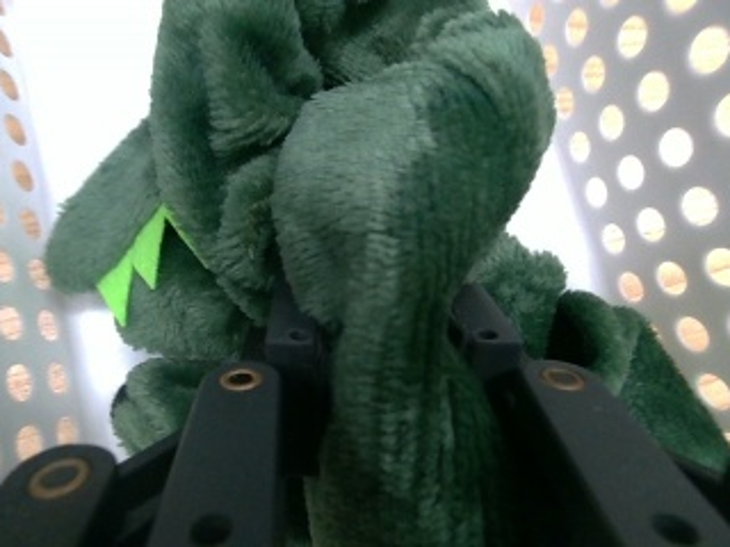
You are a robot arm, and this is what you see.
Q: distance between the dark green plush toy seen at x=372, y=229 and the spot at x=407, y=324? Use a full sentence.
The direct distance between the dark green plush toy seen at x=372, y=229 and the spot at x=407, y=324 works out to 1.4 centimeters.
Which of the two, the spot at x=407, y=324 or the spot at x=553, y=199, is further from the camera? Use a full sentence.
Of the spot at x=407, y=324 and the spot at x=553, y=199, the more distant from the viewpoint is the spot at x=553, y=199.
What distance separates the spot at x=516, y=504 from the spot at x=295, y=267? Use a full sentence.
Measured point to point, the spot at x=516, y=504 and the spot at x=295, y=267 are 4.7 centimeters apart.
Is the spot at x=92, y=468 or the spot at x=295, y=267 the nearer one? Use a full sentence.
Out of the spot at x=92, y=468 and the spot at x=295, y=267, closest to the camera is the spot at x=92, y=468.
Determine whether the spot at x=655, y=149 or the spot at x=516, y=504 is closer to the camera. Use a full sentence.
Looking at the spot at x=655, y=149 and the spot at x=516, y=504, the camera sits closer to the spot at x=516, y=504.
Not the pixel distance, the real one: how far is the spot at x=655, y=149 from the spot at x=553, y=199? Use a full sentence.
The distance from the spot at x=655, y=149 to the spot at x=553, y=199 is 3.7 centimeters.
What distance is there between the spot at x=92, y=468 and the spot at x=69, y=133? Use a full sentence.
Going straight from the spot at x=92, y=468 to the spot at x=69, y=133 covers 12.7 centimeters.
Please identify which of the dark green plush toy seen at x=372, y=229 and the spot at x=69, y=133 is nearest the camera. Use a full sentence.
Between the dark green plush toy seen at x=372, y=229 and the spot at x=69, y=133, the one more in the foreground is the dark green plush toy seen at x=372, y=229.
